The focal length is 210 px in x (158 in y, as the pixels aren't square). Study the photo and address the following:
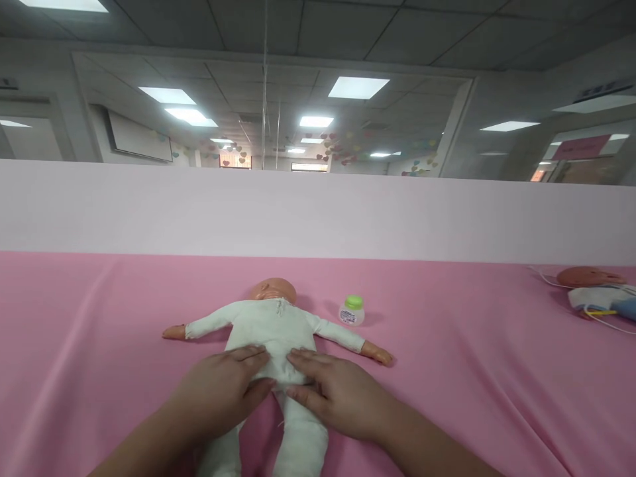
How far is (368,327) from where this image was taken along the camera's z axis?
543 millimetres

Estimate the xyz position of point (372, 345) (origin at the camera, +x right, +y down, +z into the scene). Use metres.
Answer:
(0.104, 0.289, 0.454)

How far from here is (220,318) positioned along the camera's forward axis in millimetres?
413

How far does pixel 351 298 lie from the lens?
0.520 meters

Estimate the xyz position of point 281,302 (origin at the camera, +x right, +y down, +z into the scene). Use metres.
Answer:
(-0.085, 0.191, 0.466)

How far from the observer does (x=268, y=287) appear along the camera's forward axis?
0.511 metres

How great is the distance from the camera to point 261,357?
1.057 feet

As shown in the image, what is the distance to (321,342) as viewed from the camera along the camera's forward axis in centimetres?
46.6

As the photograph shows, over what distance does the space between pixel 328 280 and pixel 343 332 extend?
0.292 metres

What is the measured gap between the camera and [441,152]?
2.746 m

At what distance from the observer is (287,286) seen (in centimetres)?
54.7

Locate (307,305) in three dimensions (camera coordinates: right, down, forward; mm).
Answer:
(-34, 252, 603)

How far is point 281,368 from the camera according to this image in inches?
13.01
